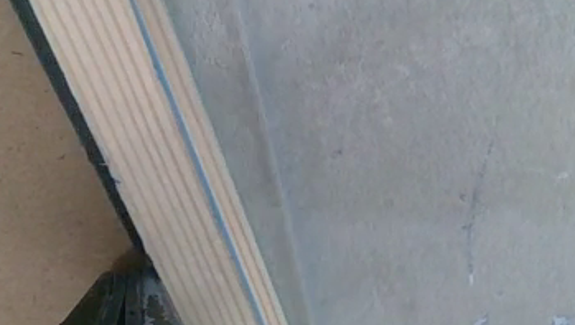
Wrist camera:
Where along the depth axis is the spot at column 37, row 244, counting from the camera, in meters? 0.141 m
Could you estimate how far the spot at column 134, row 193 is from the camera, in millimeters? 130 mm
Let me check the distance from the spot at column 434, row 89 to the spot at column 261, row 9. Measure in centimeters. 4.0 cm
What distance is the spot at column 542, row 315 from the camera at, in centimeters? 18.2 cm
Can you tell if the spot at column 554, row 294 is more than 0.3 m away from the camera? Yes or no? no
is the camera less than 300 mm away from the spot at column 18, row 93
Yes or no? yes
